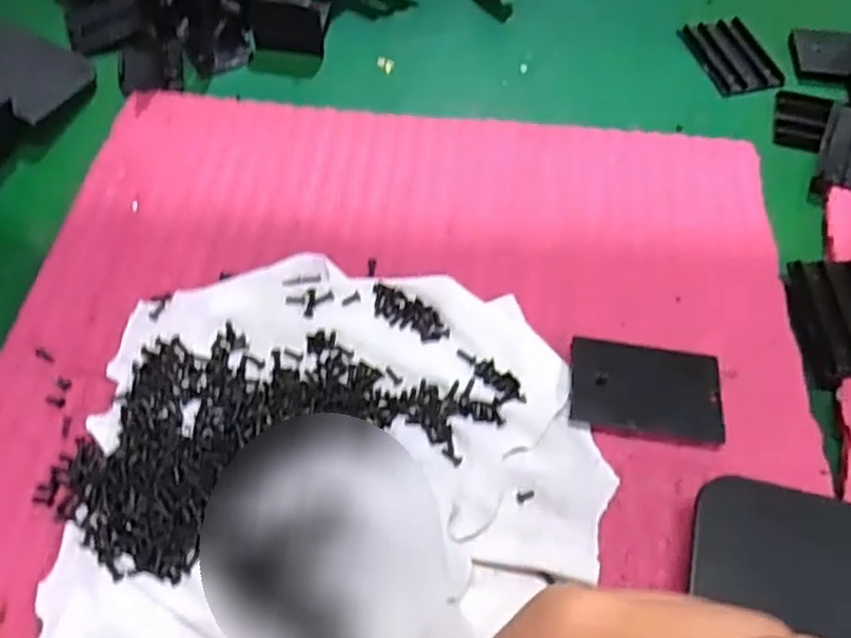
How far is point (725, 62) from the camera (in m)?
0.396
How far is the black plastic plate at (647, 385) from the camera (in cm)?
27.9
